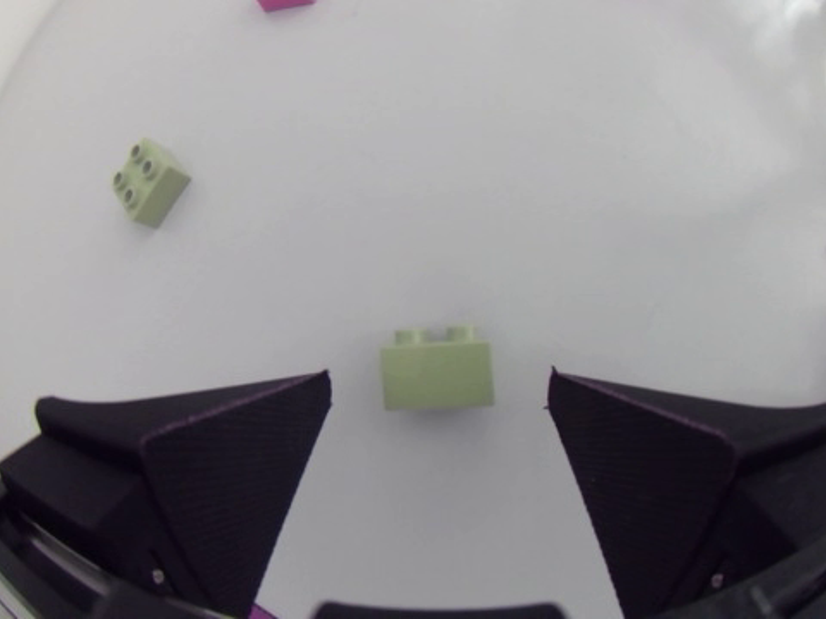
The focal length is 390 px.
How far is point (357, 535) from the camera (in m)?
0.132
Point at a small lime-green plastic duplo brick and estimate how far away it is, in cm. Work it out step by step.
Location: (437, 372)
Opposite edges: (383, 373), (491, 365)
Span in the image = sqrt((491 - 383)^2 + (373 - 365)^2) = 108 px
True span: about 3.0 cm
Depth = focal length * true span / span in the image = 390 * 3.0 / 108 = 10.8 cm
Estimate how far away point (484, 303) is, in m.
0.139
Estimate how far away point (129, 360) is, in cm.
14.9
